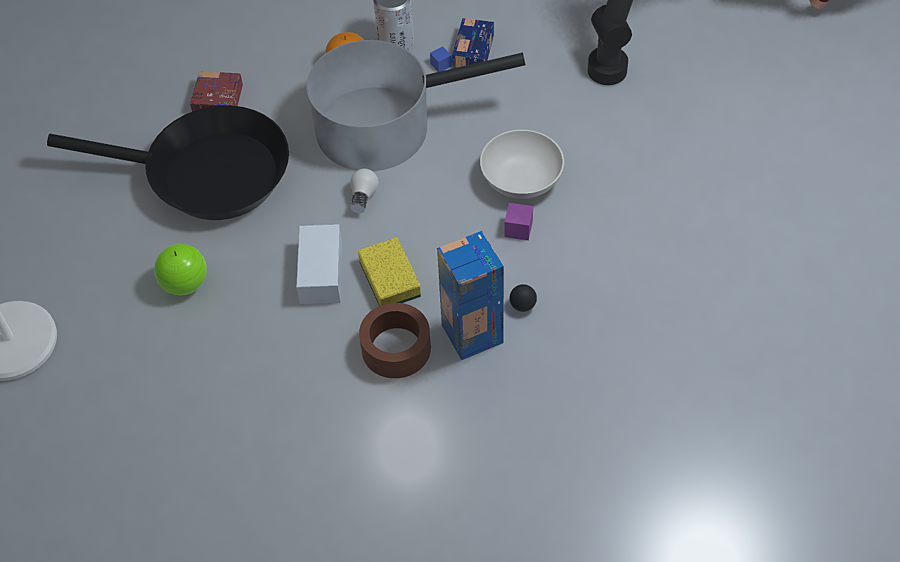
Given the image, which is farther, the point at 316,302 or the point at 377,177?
the point at 377,177

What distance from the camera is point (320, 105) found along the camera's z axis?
2.358m

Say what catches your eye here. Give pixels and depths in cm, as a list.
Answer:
- bowl [522,163]: 229.3 cm
- sponge [389,272]: 213.5 cm

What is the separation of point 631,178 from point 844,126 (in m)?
0.388

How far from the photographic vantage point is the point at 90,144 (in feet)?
7.440

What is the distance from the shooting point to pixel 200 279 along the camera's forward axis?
212.6 cm

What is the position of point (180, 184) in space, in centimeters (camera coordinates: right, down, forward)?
(-45.5, -16.3, 228.8)

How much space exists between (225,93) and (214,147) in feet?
0.341

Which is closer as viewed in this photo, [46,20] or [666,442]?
[666,442]

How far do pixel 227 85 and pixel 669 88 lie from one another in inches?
30.60

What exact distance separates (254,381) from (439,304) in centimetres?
31.3

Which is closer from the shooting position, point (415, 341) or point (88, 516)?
point (88, 516)

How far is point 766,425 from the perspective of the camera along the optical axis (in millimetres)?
1994

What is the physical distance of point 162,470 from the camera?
197.9 cm

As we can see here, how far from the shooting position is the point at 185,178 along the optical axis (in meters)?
2.295

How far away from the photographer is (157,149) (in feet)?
7.522

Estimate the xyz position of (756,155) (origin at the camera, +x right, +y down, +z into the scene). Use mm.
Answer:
(520, -212, 2294)

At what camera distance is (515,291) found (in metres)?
2.099
